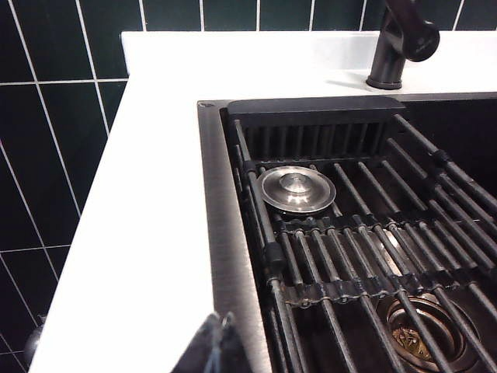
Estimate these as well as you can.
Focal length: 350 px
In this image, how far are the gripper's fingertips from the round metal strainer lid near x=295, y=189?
The gap is 27.8 centimetres.
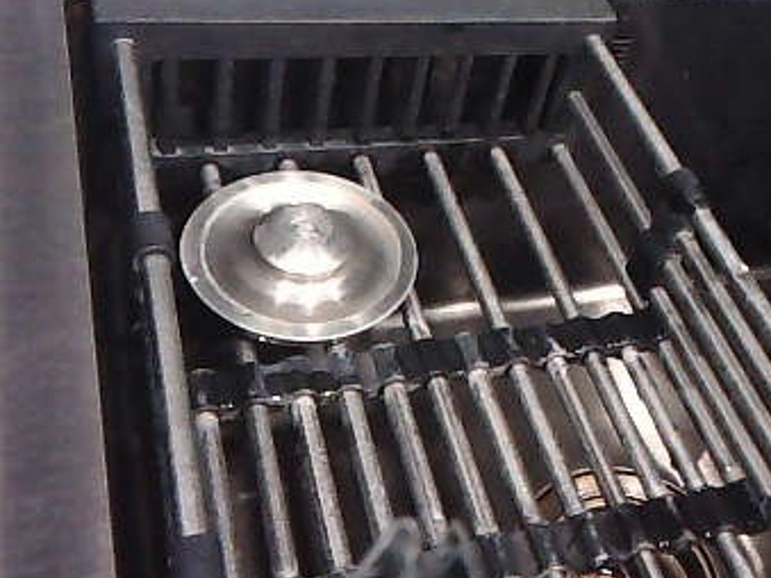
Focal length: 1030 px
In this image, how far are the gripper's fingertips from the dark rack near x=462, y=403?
The gap is 28.5 centimetres.
